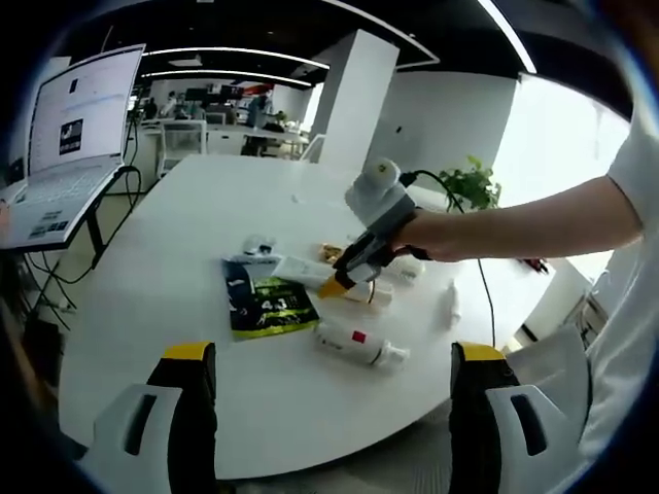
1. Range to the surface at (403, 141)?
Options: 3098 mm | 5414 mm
3098 mm
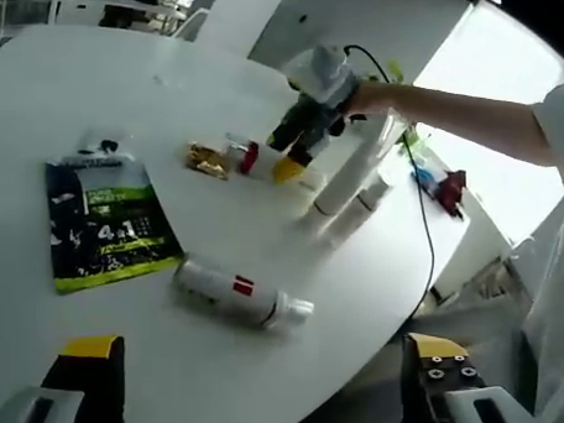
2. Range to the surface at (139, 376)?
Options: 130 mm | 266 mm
130 mm
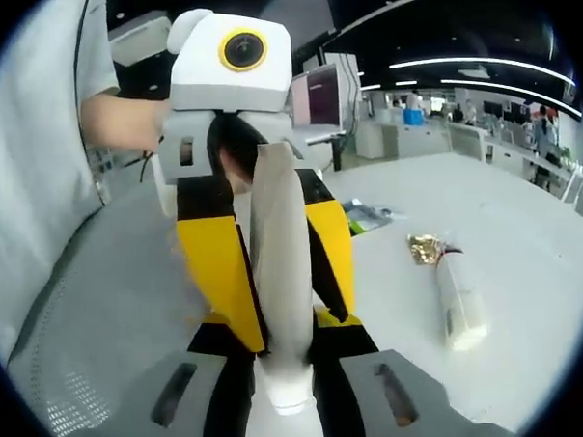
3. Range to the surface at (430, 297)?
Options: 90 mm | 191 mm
191 mm
